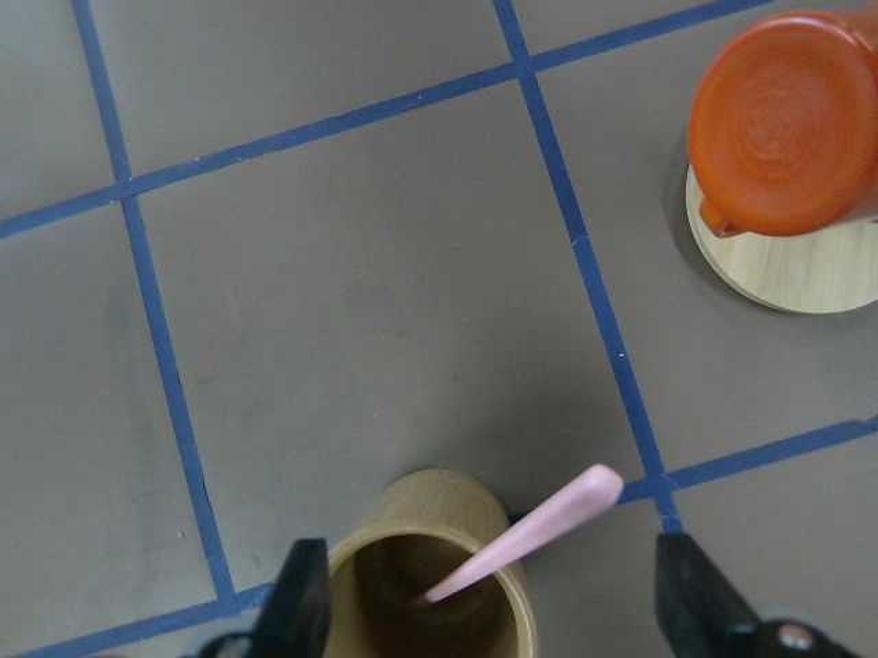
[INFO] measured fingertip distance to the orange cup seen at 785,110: 15.6 cm.
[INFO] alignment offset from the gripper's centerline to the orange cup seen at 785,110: Right: 9.1 cm, up: 11.9 cm.
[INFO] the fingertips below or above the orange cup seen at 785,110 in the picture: Below.
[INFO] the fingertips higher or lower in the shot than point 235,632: Higher.
